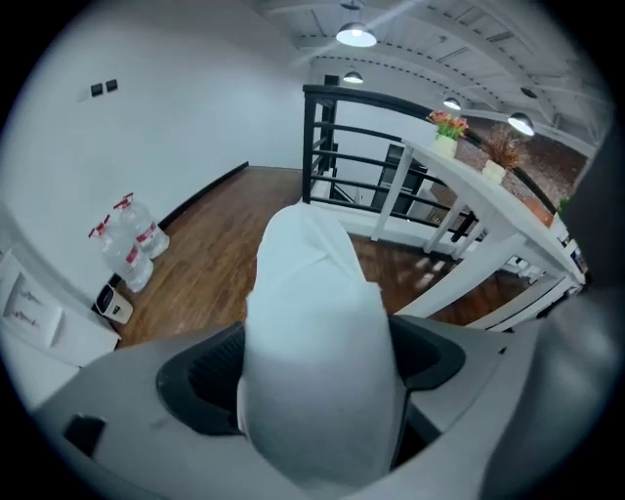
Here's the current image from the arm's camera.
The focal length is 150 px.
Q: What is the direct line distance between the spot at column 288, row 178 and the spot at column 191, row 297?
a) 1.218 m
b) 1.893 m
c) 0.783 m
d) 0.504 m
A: b
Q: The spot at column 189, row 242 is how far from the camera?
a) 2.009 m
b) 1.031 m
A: b
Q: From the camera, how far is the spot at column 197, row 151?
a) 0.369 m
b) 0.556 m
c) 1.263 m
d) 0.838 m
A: c
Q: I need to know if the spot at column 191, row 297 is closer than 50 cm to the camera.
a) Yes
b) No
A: b
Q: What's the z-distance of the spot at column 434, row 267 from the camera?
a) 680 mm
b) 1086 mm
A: b
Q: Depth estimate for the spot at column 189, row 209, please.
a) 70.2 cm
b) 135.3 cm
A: b
